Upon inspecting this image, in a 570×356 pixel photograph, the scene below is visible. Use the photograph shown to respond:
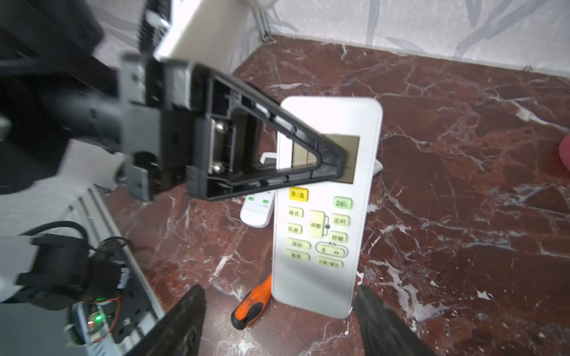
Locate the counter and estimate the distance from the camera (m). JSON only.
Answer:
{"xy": [462, 200], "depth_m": 0.297}

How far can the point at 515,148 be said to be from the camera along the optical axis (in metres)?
0.312

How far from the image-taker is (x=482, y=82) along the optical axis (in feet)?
1.250

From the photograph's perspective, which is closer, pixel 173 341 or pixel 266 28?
pixel 173 341

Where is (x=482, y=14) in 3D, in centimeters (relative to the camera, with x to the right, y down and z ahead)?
(39.2, -29.5, 38.4)

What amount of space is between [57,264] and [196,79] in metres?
0.355

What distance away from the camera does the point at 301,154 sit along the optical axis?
0.114m

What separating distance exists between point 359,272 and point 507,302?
0.162 meters

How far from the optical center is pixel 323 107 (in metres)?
0.109

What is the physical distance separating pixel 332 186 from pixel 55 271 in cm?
38.2

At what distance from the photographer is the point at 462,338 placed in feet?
0.760

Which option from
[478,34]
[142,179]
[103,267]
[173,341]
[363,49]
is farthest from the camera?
[363,49]

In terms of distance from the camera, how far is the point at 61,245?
0.951ft

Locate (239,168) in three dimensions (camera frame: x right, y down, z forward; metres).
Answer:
(-0.023, -0.006, 0.122)

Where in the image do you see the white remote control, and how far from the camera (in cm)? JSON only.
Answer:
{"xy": [324, 235], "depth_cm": 12.3}

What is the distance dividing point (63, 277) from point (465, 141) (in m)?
0.640

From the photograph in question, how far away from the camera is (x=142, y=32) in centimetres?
12.5

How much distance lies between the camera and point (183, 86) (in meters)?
0.093

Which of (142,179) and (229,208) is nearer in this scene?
(142,179)
